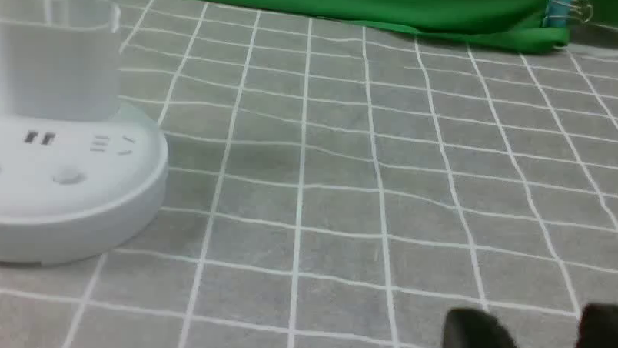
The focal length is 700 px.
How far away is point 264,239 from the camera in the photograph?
37.5cm

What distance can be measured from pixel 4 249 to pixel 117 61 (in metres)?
0.12

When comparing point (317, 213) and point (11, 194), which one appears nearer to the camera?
point (11, 194)

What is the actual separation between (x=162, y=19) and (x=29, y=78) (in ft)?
0.83

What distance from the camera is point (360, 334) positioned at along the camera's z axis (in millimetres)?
328

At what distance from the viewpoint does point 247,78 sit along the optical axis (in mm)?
533

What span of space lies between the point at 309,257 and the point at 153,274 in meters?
0.08

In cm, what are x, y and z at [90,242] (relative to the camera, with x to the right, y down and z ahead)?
(-10.6, 3.3, 33.4)

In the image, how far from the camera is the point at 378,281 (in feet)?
1.19

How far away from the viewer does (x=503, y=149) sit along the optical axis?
1.652ft

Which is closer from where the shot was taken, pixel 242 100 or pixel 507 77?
pixel 242 100

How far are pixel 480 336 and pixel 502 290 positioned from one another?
0.29 m

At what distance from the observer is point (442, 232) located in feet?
1.34

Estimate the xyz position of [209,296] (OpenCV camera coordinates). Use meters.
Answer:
(-0.048, 0.059, 0.334)

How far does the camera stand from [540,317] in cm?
35.9

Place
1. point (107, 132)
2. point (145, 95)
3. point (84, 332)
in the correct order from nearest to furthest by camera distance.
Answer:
point (84, 332) < point (107, 132) < point (145, 95)

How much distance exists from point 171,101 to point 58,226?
180 millimetres

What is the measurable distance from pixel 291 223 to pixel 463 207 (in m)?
0.11

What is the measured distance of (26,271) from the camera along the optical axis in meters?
0.33

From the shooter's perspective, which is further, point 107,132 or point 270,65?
point 270,65

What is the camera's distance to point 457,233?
0.41 metres

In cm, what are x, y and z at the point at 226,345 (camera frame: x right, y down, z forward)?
(-3.7, 7.6, 31.0)

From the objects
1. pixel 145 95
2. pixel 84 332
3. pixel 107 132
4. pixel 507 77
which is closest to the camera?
pixel 84 332
